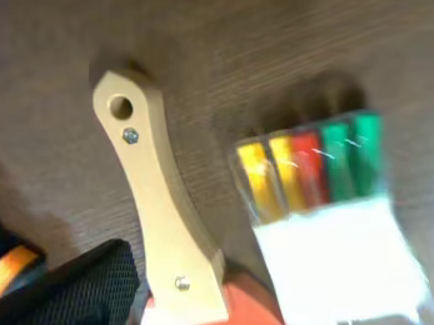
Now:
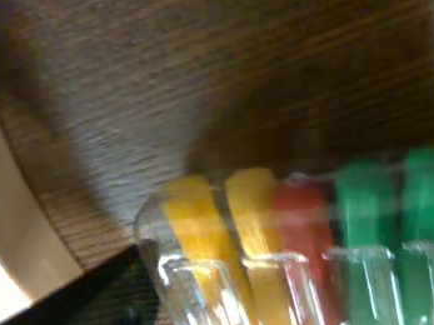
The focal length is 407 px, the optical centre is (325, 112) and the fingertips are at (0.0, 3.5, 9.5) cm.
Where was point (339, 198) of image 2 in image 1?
[324, 137]
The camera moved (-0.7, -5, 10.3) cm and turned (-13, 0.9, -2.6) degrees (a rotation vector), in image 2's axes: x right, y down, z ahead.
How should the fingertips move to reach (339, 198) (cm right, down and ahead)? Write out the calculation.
Same point in image 1: (324, 137)
Lens distortion: small
Corrected for the turn = (324, 137) rotated by (13, -0.9, 2.6) degrees = (319, 44)
Shift in y = 44 - 198 = -154 px
Pixels from centre = 44 - 112 = -68 px
Depth = (focal length * move down - pixels from centre * move ahead) / shift = (407 * (-5) - (-68) * 10.3) / (-154) = (-2035 - (-700.4)) / (-154) = -1334.6 / (-154) = 8.7 cm
Right of the camera = (x - centre x) * depth / focal length = (339 - 325) * 8.7 / 407 = 0.3 cm
Down from the camera = (y - centre y) * depth / focal length = (198 - 112) * 8.7 / 407 = 1.8 cm
Offset = (right, down, depth) - fingertips = (0.3, 1.8, 8.7) - (0.0, 3.5, 9.5) = (0.3, -1.7, -0.8) cm
Between the fingers? no
